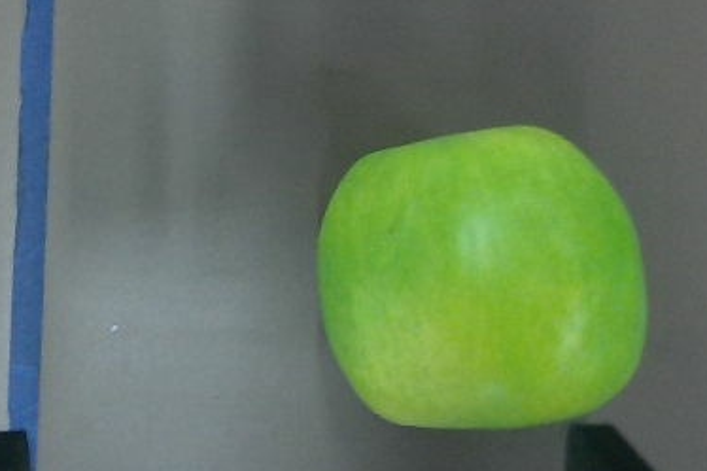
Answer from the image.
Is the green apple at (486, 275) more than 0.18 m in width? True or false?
False.
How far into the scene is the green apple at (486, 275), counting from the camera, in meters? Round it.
I'd say 0.20 m.
